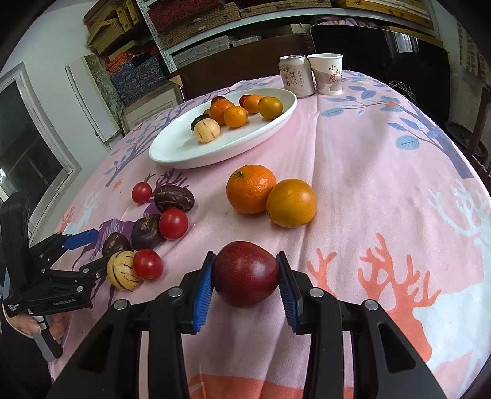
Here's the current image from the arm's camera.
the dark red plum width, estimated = 38 millimetres
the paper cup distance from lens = 262 millimetres
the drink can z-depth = 288 millimetres
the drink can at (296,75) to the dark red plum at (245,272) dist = 361 millimetres
